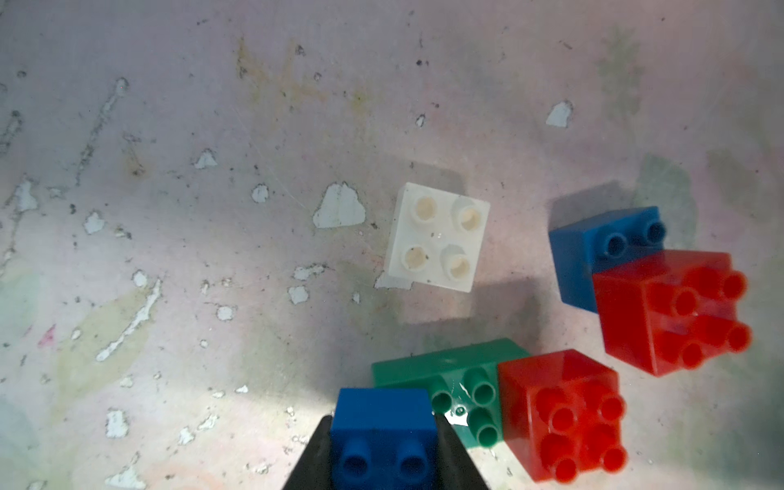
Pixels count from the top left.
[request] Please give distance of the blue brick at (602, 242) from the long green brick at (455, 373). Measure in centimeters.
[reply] ~7 centimeters
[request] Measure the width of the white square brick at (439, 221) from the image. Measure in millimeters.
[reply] ~32 millimeters
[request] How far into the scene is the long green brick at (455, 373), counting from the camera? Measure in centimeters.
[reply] ~10 centimeters
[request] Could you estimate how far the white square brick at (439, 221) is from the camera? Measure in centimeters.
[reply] ~9 centimeters
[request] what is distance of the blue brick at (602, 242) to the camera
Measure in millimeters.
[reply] ~98 millimeters
